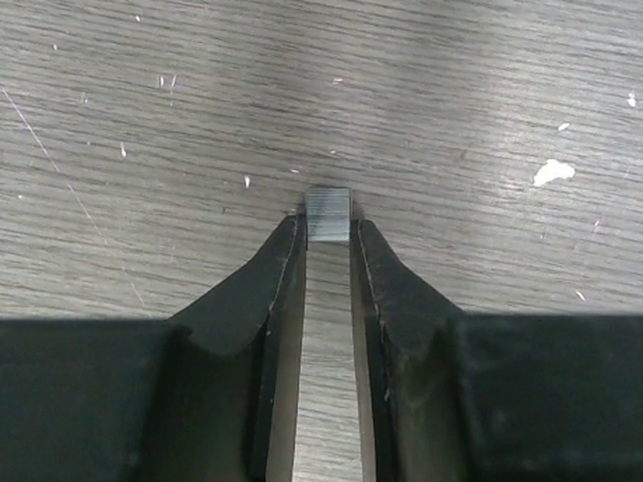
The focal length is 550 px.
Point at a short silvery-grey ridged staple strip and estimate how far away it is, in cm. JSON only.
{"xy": [326, 201], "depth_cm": 15.0}
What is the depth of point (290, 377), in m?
0.107
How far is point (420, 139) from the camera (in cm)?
14.7
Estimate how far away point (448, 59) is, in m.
0.142
